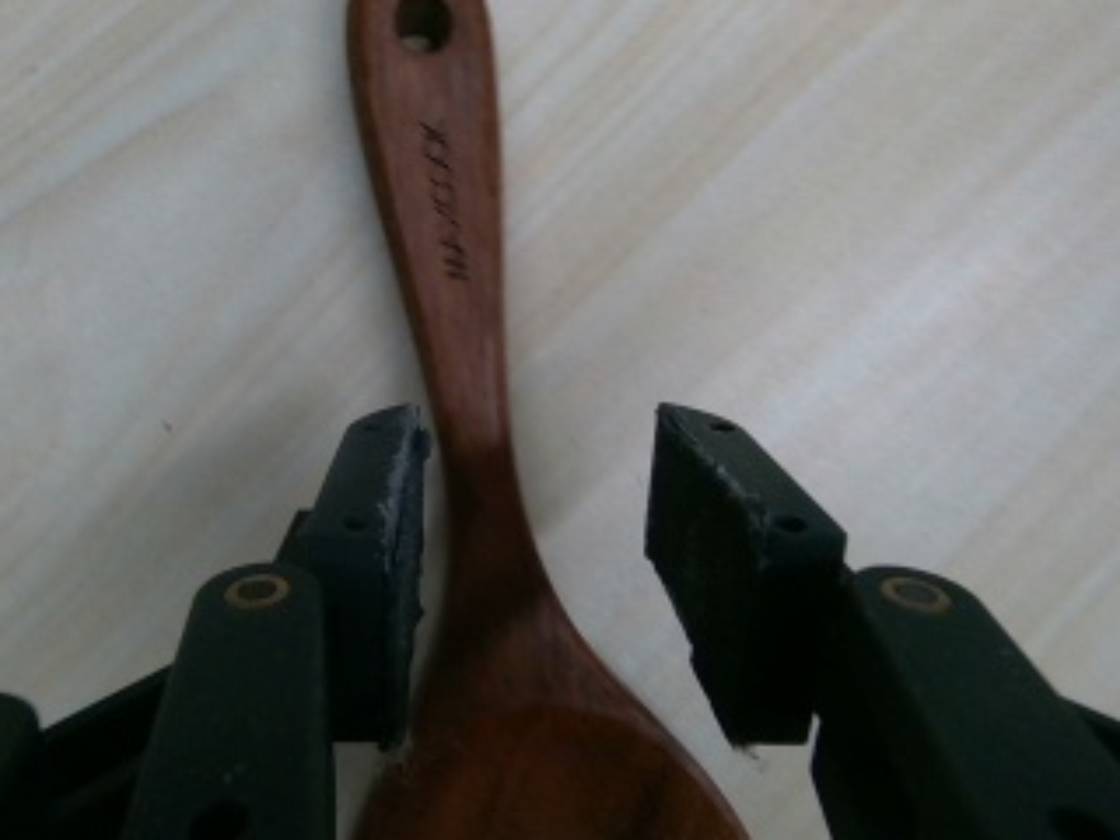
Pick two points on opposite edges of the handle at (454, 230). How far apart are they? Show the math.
Physical size ≈ 1.9 cm
Edge pixels: (386, 235), (498, 228)
Size in the image = √((498 − 386)² + (235 − 228)²) = 112 px
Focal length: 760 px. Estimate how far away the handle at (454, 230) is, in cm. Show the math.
Distance from the camera = focal length × physical size ÷ size in the image = 760 × 1.9 ÷ 112 = 12.9 cm
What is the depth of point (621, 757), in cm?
10.7
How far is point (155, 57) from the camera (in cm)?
12.8
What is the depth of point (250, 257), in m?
0.130
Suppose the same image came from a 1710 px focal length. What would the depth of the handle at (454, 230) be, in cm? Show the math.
Distance from the camera = focal length × physical size ÷ size in the image = 1710 × 1.9 ÷ 112 = 29.0 cm
